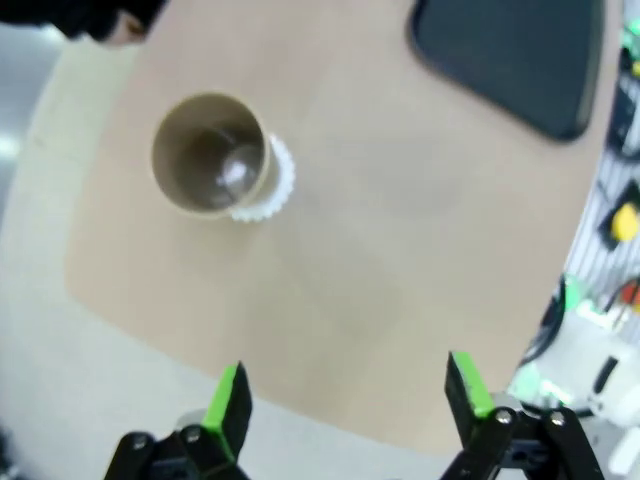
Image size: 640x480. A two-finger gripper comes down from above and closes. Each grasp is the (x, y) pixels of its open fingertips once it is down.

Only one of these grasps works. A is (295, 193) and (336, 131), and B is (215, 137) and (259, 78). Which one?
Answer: B

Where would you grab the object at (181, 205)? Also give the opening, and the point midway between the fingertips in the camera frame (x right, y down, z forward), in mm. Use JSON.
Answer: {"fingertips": [[213, 87], [265, 190]], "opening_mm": 90, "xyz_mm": [-60, -78, 250]}

